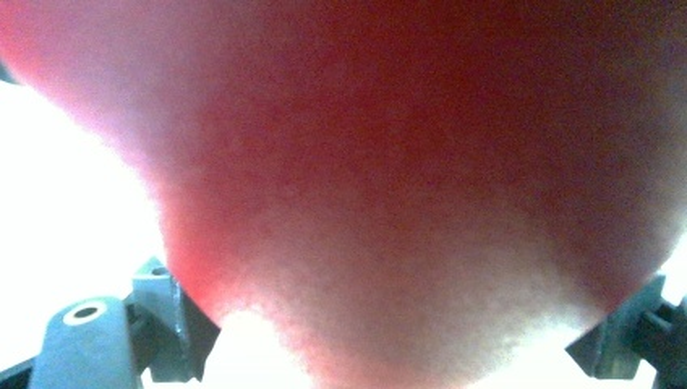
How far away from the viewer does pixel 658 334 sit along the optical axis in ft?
0.21

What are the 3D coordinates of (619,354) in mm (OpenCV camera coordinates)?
(56, 32, 71)

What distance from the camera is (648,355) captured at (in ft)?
0.22

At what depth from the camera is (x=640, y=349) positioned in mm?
69

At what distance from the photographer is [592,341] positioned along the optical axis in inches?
2.88

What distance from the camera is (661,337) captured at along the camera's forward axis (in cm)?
6.4

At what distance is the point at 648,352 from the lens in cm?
6.7

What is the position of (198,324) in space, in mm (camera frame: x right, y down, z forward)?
(-32, 29, 77)

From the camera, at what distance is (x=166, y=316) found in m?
0.07

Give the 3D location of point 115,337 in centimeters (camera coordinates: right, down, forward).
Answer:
(-3.8, 2.4, 5.9)

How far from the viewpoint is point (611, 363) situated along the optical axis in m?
0.07

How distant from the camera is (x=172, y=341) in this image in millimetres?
73

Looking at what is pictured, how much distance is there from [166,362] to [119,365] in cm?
2.3
